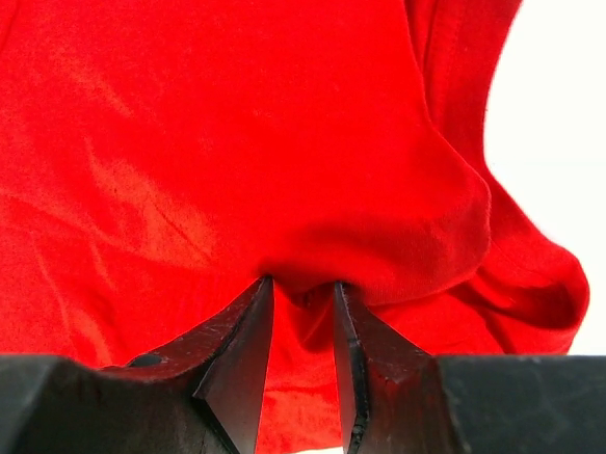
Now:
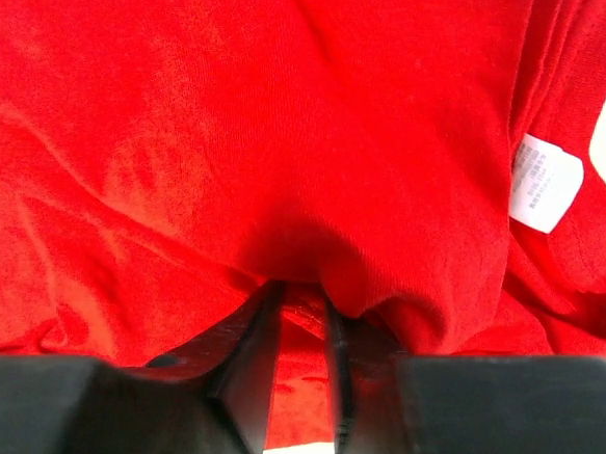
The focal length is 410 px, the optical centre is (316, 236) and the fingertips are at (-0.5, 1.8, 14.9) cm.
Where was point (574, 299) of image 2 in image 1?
[515, 294]
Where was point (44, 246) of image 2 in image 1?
[55, 286]
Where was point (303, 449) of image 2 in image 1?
out of view
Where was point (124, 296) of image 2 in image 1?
[119, 321]
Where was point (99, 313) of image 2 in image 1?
[101, 336]
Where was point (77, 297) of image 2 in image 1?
[84, 325]
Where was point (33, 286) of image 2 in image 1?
[52, 319]
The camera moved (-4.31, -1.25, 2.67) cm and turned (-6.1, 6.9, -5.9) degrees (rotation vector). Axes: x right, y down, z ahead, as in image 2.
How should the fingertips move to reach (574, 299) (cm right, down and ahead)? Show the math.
In image 1: (515, 294)
Lens distortion: small
Without the rotation = (515, 294) rotated by (6.1, -6.9, 5.9) degrees = (451, 265)
Parallax in x = 451 − 574 = -123 px
Pixels from centre = 451 − 316 = 135 px
Depth = (focal length × move right − pixels from centre × move ahead) / parallax = (410 × (-4.31) − 135 × 2.67) / (-123) = (-1767.1 − 360.45) / (-123) = -2127.55 / (-123) = 17.3 cm
Right of the camera = (x − centre x) × depth / focal length = (574 − 316) × 17.3 / 410 = 10.9 cm
Down from the camera = (y − centre y) × depth / focal length = (299 − 236) × 17.3 / 410 = 2.7 cm
Offset = (right, down, depth) − fingertips = (10.9, 2.7, 17.3) − (-0.5, 1.8, 14.9) = (11.4, 0.9, 2.4) cm
If I closed now, would that point be between the fingertips? no
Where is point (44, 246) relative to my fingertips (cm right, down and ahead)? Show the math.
In image 1: (55, 286)
Lens distortion: small
Without the rotation = (55, 286) rotated by (6.1, -6.9, 5.9) degrees = (-21, 213)
Parallax in x = -21 − 44 = -65 px
Pixels from centre = -21 − 316 = -337 px
Depth = (focal length × move right − pixels from centre × move ahead) / parallax = (410 × (-4.31) − (-337) × 2.67) / (-65) = (-1767.1 − (-899.79)) / (-65) = -867.31 / (-65) = 13.3 cm
Right of the camera = (x − centre x) × depth / focal length = (44 − 316) × 13.3 / 410 = -8.8 cm
Down from the camera = (y − centre y) × depth / focal length = (246 − 236) × 13.3 / 410 = 0.3 cm
Offset = (right, down, depth) − fingertips = (-8.8, 0.3, 13.3) − (-0.5, 1.8, 14.9) = (-8.3, -1.5, -1.6) cm
If I closed now, would that point be between the fingertips? no
